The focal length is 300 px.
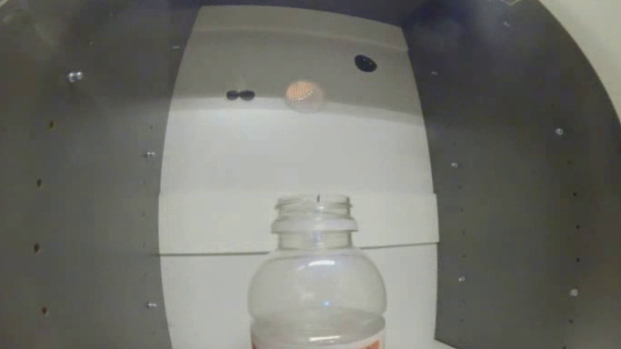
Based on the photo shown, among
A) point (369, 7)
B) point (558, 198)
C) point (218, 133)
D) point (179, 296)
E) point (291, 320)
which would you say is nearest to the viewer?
point (291, 320)

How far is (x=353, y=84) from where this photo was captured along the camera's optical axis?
1.425 feet

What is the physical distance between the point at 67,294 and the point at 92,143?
10.5cm

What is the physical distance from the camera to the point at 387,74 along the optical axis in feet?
1.505

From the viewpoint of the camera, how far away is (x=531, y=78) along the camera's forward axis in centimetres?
22.8

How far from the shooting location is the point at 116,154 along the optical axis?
0.625 ft

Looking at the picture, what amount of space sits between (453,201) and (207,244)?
32.4cm

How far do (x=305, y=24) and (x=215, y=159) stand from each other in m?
0.323

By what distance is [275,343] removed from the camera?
0.090 m

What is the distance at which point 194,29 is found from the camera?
40.7 cm

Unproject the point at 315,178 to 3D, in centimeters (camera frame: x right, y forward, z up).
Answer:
(0.6, 37.2, -0.6)

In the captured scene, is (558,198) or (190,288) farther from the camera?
(190,288)

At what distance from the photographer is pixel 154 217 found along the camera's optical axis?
285 millimetres

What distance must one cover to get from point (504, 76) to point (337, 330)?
1.128 feet

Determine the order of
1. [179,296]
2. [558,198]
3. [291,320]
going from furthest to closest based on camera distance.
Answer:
[179,296]
[558,198]
[291,320]

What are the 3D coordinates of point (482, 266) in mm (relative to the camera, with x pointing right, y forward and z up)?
(210, 291, -118)

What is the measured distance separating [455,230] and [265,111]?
315 millimetres

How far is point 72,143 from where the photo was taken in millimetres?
123

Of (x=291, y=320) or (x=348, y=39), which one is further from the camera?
(x=348, y=39)

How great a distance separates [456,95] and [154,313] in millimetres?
477

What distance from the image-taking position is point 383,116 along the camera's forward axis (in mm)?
427

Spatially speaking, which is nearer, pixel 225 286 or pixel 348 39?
pixel 225 286

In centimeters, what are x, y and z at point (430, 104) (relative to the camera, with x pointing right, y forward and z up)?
(18.6, 42.3, 13.1)
